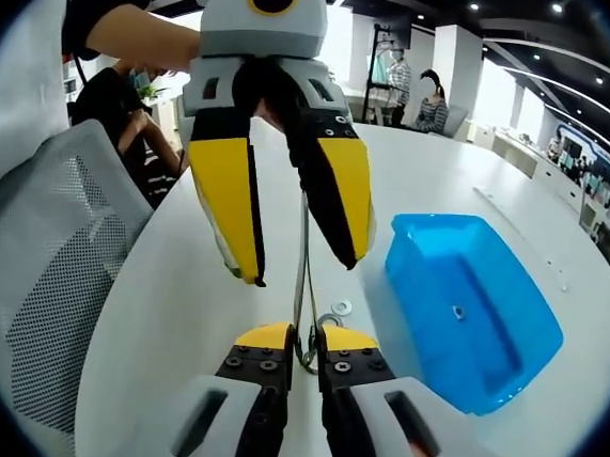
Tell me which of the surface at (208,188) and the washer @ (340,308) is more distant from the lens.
The washer @ (340,308)
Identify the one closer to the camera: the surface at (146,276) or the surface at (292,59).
The surface at (292,59)
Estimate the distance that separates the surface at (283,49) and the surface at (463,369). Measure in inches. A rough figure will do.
Approximately 8 inches
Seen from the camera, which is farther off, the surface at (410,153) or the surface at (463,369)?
The surface at (410,153)
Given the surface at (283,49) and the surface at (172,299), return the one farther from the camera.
The surface at (172,299)
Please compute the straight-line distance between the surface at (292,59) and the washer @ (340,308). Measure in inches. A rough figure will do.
Approximately 7 inches
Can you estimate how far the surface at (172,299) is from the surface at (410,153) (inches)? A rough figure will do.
Approximately 22 inches
